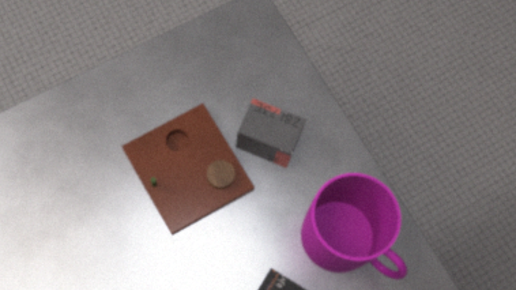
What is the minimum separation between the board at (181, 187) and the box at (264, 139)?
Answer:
About 9 mm
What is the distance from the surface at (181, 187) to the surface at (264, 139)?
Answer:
About 121 mm
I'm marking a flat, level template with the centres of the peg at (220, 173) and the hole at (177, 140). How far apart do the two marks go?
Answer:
About 72 mm
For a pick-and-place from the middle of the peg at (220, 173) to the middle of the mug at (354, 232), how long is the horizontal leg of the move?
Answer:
About 164 mm
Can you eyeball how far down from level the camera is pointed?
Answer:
About 71°
